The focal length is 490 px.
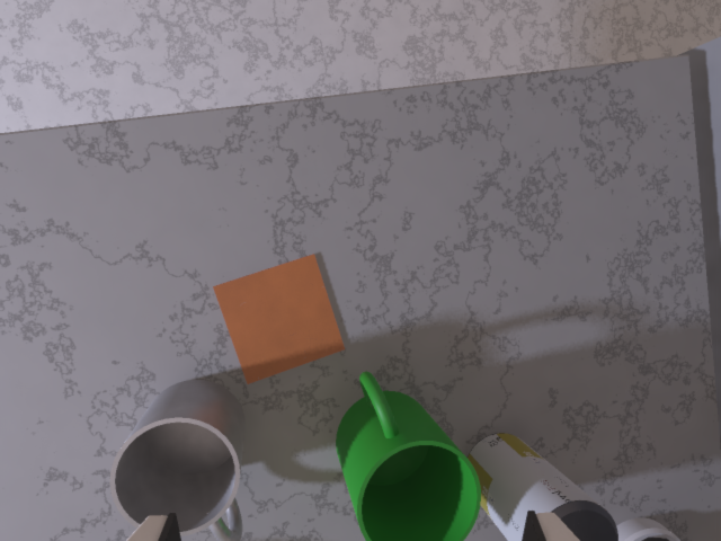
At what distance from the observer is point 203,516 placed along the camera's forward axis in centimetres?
33.1

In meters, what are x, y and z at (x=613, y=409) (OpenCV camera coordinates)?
(0.240, 0.132, 0.466)

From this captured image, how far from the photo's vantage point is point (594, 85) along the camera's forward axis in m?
0.436

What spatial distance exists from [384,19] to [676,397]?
43.98 inches

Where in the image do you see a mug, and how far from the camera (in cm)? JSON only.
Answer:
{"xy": [410, 477], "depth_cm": 42.7}

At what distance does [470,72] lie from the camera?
130.7 cm

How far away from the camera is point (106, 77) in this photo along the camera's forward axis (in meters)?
1.147

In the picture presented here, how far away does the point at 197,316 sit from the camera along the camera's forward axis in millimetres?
389

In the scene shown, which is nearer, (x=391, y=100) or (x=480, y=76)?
(x=391, y=100)

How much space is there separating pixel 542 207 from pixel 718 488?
34.6 cm

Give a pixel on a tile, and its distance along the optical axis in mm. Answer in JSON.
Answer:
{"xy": [279, 318], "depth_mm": 399}

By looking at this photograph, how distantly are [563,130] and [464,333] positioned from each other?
7.87 inches

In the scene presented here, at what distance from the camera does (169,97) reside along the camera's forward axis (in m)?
1.175

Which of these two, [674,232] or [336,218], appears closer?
[336,218]

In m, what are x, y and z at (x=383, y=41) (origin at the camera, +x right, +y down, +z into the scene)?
(0.059, -0.588, 1.258)

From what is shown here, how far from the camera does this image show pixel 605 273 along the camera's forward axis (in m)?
0.453

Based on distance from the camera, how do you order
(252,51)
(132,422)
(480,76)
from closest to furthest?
(132,422) → (252,51) → (480,76)

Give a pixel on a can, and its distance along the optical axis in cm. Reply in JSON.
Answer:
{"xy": [533, 488], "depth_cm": 35.4}

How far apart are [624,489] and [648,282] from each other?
202 mm

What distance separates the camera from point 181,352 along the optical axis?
38.9 cm
